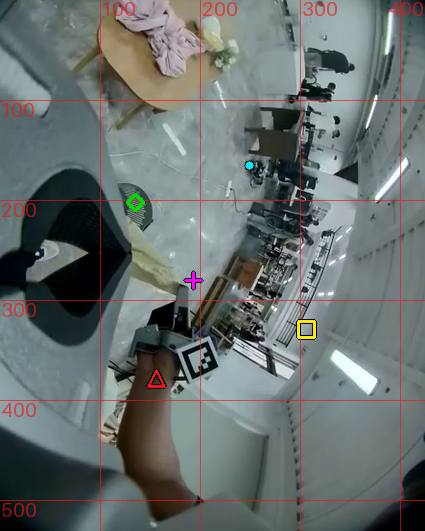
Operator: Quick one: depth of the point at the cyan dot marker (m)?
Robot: approximately 2.17 m
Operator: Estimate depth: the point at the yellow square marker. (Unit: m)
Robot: approximately 4.23 m
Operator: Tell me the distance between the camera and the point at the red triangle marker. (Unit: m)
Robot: approximately 0.21 m
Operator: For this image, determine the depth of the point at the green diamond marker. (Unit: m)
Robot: approximately 0.78 m
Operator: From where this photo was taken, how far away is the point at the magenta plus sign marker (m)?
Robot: approximately 2.30 m
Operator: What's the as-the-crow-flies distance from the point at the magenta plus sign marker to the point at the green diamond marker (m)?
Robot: approximately 1.66 m
